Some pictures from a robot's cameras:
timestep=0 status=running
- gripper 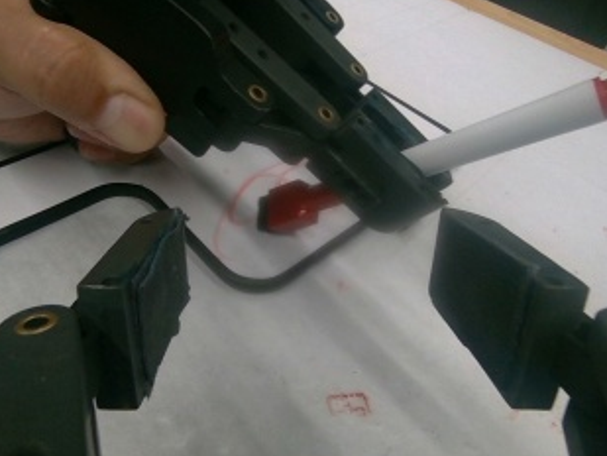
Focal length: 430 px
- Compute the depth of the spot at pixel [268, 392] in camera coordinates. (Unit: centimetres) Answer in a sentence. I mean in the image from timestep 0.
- In camera coordinates, the spot at pixel [268, 392] has a depth of 13.9 cm.
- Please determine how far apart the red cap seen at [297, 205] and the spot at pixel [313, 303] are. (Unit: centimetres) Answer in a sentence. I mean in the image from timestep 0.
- The vector from the red cap seen at [297, 205] to the spot at pixel [313, 303] has a length of 3.8 cm.
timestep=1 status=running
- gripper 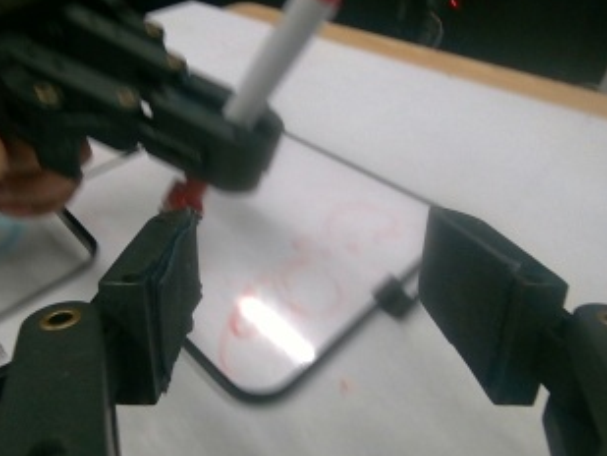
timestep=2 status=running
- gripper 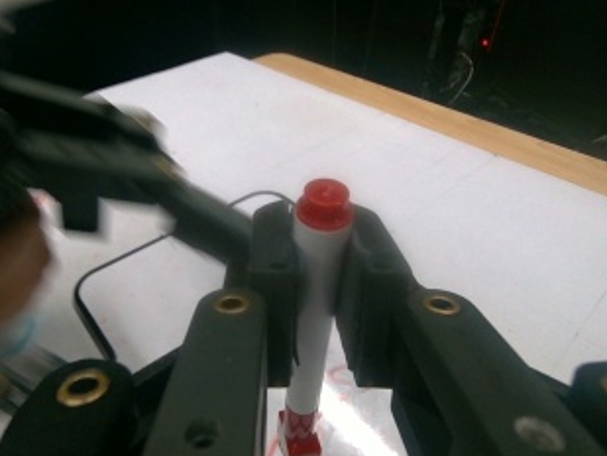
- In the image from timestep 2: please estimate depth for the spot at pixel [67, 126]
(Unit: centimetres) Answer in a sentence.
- The z-distance from the camera to the spot at pixel [67, 126] is 14.0 cm.
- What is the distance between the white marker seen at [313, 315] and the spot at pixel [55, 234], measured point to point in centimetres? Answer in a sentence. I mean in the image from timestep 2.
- The segment joining the white marker seen at [313, 315] and the spot at pixel [55, 234] has a length of 26.2 cm.
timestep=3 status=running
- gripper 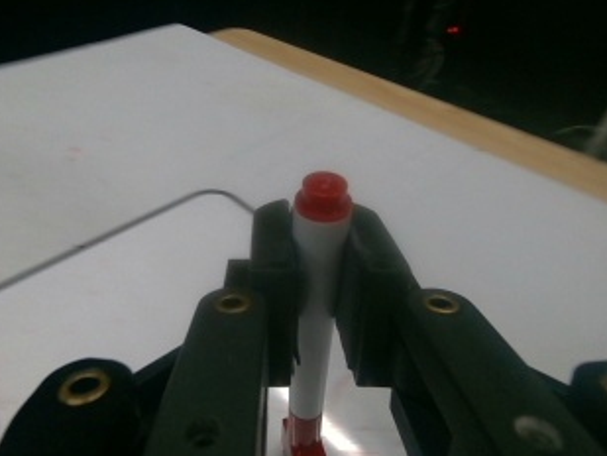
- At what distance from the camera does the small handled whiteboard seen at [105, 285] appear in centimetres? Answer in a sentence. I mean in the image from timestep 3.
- Relative to the camera, the small handled whiteboard seen at [105, 285] sits at a depth of 20.6 cm.
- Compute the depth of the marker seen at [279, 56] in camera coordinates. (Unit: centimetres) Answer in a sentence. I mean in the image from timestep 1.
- In camera coordinates, the marker seen at [279, 56] has a depth of 11.8 cm.
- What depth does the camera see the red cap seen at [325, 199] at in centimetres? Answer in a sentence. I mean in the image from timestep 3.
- The depth at the red cap seen at [325, 199] is 8.6 cm.
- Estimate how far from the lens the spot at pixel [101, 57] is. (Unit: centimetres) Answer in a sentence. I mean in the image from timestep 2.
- The estimated depth of the spot at pixel [101, 57] from the camera is 88.1 cm.
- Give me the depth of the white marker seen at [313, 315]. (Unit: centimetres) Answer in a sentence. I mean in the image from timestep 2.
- The distance from the camera to the white marker seen at [313, 315] comes out to 9.5 cm.
